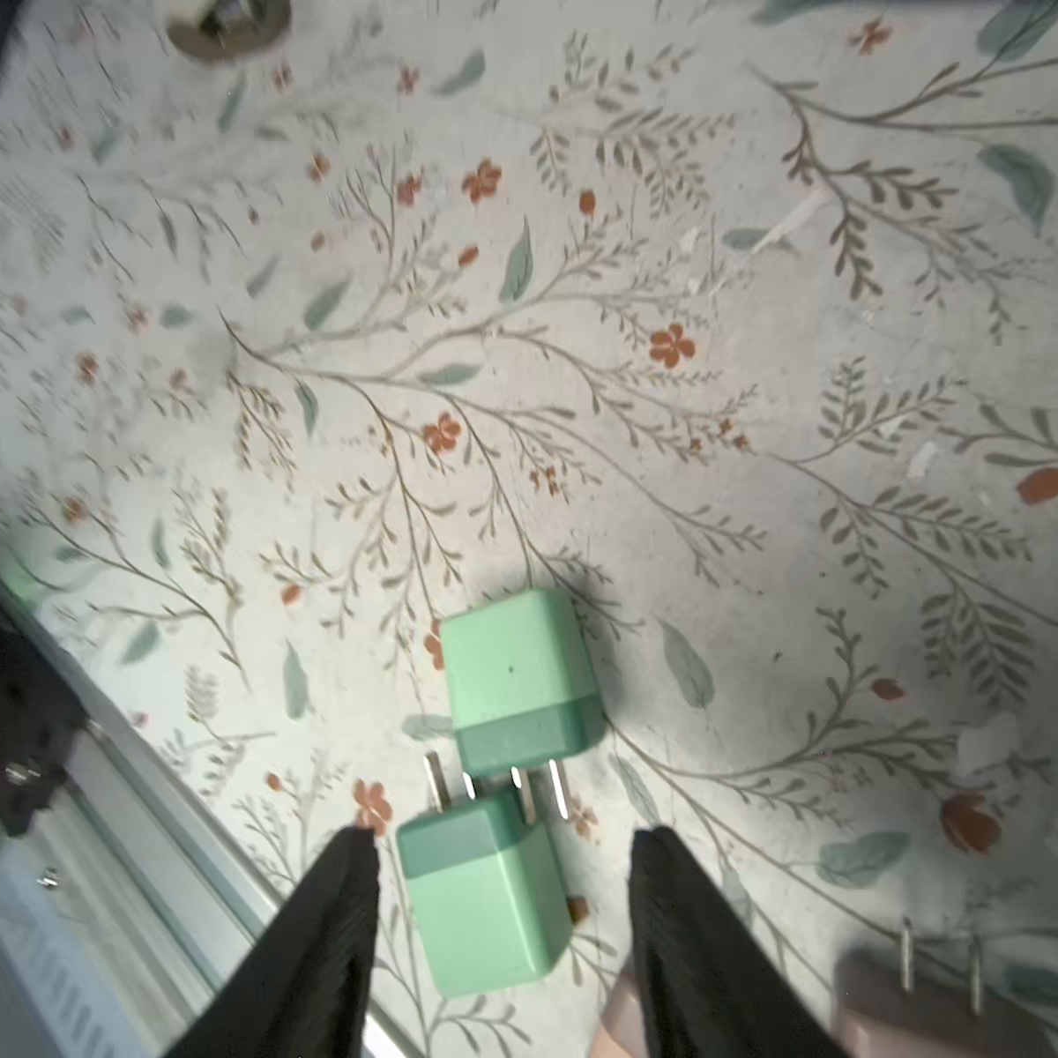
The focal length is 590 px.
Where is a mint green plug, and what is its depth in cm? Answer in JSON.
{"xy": [486, 890], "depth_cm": 17.0}
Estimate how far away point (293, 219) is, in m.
0.282
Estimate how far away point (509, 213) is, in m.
0.229
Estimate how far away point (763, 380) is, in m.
0.181
